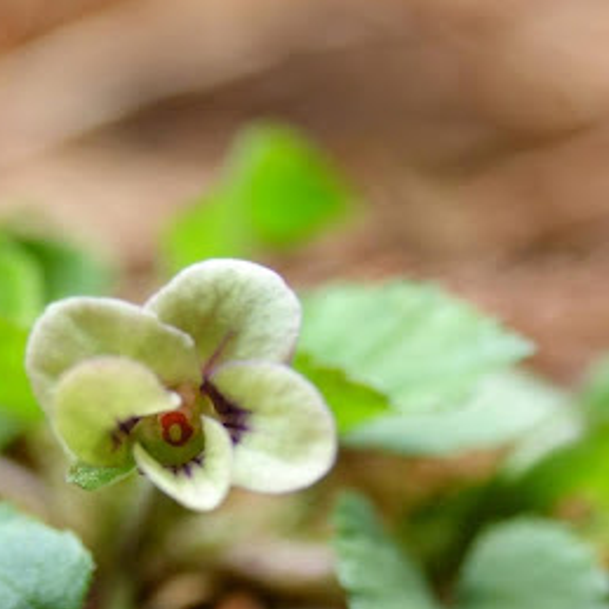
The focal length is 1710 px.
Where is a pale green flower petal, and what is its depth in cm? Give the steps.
Position in the image: (104, 337)
Endpoints: (27, 342), (191, 344)
Size in the image = √((191 - 27)² + (344 - 342)²) = 164 px
Actual size ≈ 1.0 cm
Distance = focal length × actual size / size in the image = 1710 × 1.0 / 164 = 10.4 cm
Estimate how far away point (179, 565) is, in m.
0.144
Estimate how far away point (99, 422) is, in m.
0.107
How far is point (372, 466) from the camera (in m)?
0.168
